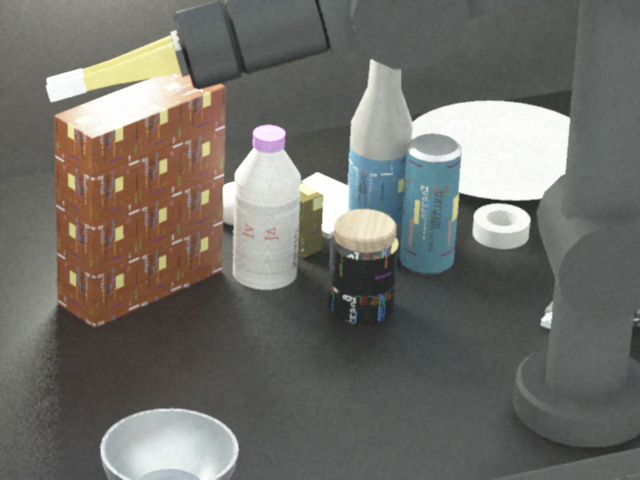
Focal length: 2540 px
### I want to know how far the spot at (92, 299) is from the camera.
2.37 meters

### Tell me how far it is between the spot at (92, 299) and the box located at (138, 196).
0.11 meters

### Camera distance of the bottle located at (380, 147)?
2.44 meters

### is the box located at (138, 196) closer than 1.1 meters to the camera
Nope

